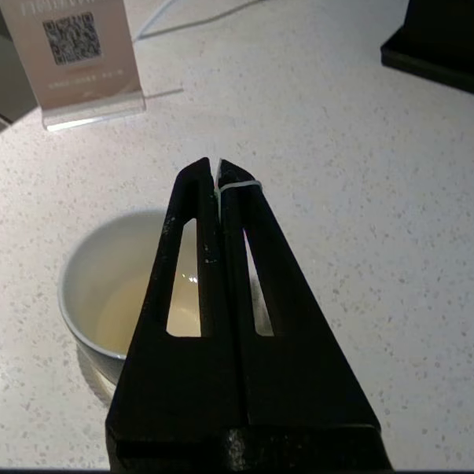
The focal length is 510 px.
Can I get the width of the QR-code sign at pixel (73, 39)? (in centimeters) 4.0 cm.
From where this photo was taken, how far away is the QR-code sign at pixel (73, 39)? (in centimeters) 42.9 cm.
